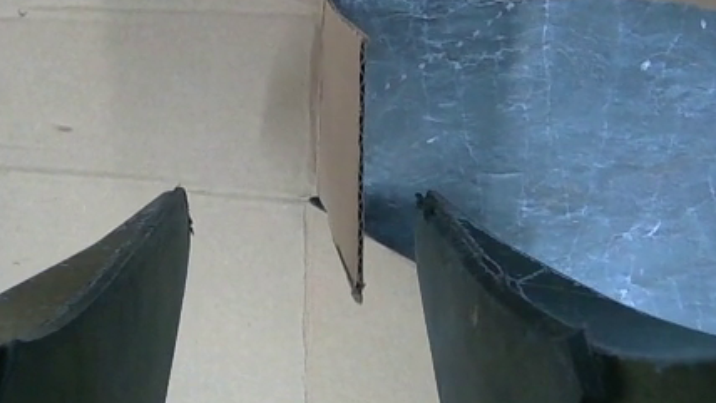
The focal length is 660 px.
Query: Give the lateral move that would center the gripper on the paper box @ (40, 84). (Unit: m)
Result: 0.075 to the left
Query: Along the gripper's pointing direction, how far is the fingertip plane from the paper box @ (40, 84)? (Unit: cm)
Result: 4.9
